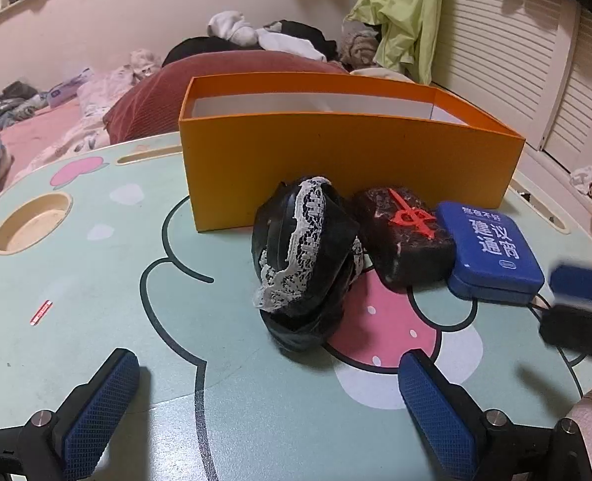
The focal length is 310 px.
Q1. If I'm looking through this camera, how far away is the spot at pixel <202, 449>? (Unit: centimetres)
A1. Approx. 8.3 cm

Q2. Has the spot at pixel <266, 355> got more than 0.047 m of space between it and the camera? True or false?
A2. True

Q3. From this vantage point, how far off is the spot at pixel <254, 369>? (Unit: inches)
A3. Approx. 4.3 in

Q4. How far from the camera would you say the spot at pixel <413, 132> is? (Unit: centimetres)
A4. Approx. 15.8 cm

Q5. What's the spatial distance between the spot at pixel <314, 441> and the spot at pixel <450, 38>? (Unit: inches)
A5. Approx. 46.9 in

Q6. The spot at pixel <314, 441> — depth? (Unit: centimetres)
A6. Approx. 9.0 cm

